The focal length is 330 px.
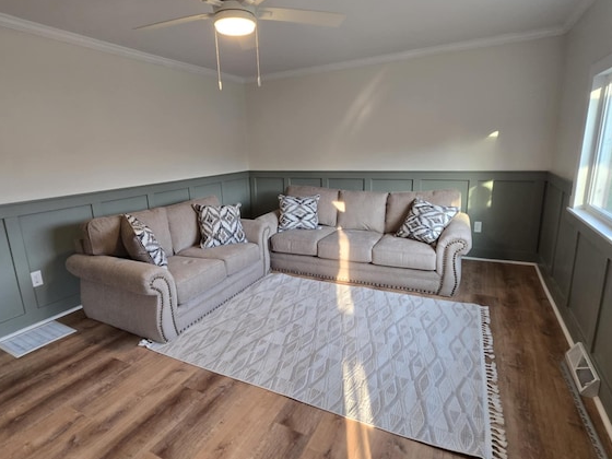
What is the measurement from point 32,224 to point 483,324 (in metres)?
3.76

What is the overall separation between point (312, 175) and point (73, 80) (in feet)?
9.67

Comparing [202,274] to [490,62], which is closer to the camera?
[202,274]

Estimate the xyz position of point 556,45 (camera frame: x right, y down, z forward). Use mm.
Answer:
(2494, -1840, 3361)

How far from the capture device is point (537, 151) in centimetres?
366

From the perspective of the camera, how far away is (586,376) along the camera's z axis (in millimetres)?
1981

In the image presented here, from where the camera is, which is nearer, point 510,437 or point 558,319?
point 510,437

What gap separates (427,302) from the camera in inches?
120

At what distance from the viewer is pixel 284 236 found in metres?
3.73

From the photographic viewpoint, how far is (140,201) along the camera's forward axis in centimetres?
358

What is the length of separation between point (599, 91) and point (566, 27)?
1.18m

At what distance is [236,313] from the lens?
9.47 ft

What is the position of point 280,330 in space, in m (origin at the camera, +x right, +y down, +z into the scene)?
(-0.21, 0.79, 2.61)

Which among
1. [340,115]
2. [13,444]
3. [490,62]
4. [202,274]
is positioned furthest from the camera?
[340,115]

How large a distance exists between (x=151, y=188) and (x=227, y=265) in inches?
57.8

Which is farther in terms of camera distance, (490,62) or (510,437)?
(490,62)

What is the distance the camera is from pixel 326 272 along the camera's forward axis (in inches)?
142

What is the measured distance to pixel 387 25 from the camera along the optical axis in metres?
2.95

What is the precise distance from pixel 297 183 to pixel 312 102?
1.16 metres

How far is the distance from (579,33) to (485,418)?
3220 millimetres

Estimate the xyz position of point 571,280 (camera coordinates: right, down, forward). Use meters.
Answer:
(2.00, 0.38, 2.60)

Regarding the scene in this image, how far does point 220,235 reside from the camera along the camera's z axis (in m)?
3.34

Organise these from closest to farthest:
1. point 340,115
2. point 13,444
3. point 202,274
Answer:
point 13,444 < point 202,274 < point 340,115
